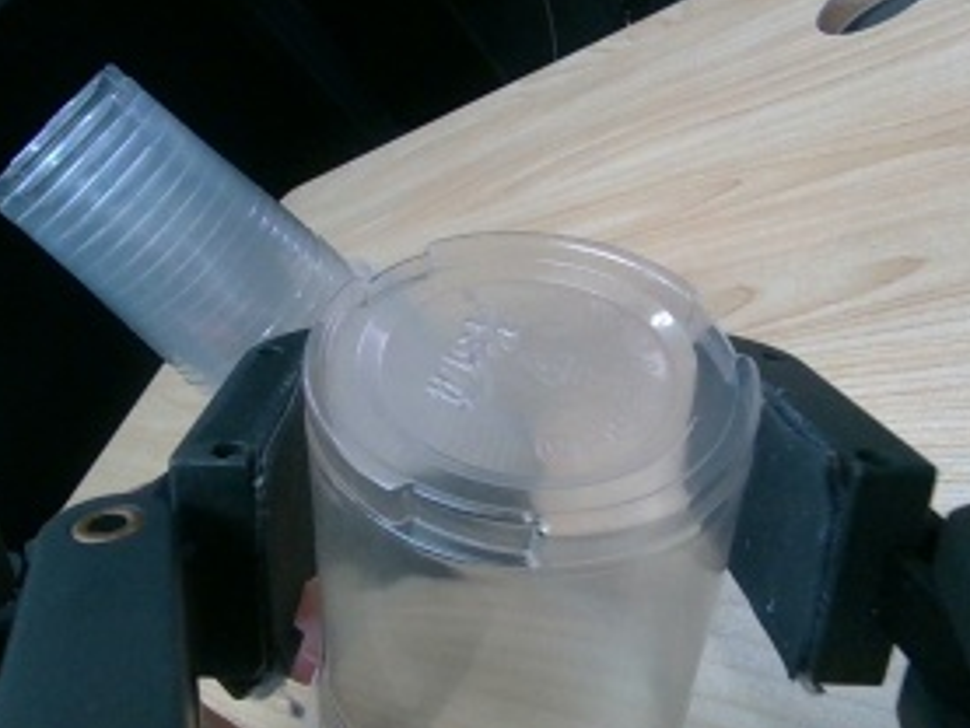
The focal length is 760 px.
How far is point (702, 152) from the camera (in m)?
0.332
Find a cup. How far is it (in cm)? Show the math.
Location: (534, 383)
Edges: (316, 505), (737, 505)
Size in the image = 737 - 316 = 421 px
True size ≈ 4.9 cm
Distance = focal length × true size / size in the image = 760 × 4.9 / 421 = 8.8 cm
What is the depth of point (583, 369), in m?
0.094
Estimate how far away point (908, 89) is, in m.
0.272
